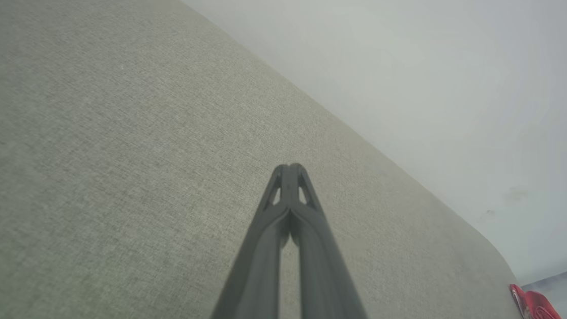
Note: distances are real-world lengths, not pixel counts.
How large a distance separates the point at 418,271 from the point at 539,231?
829 mm

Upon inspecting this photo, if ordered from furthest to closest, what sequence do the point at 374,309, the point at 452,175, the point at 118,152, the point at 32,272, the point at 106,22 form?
the point at 452,175 → the point at 106,22 → the point at 374,309 → the point at 118,152 → the point at 32,272

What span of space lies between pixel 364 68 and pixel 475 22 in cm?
24.6

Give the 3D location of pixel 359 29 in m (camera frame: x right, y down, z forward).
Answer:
(0.169, -0.291, 0.538)

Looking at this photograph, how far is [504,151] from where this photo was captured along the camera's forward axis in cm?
62.5

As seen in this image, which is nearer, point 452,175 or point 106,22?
point 106,22

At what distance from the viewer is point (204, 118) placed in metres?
0.254

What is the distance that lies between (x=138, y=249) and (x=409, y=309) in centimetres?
26.9

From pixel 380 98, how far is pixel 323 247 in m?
0.624

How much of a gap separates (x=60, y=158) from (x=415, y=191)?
501 millimetres

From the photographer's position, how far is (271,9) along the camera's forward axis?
1.812ft

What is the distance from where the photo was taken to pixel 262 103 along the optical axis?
33.5 centimetres

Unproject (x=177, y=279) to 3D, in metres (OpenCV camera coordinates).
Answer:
(-0.068, 0.077, 0.163)

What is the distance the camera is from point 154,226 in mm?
172

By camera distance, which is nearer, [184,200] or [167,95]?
[184,200]

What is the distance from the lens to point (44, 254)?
135mm

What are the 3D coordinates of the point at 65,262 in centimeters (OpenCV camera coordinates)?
(-11.9, 5.6, 13.8)

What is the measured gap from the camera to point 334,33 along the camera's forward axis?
0.554 metres

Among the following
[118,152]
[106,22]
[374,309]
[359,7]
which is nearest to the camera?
[118,152]

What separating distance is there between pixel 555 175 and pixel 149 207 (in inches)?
38.59

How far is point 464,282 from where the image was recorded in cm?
35.9

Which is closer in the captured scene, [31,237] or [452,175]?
[31,237]

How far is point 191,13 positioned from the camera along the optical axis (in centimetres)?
39.6
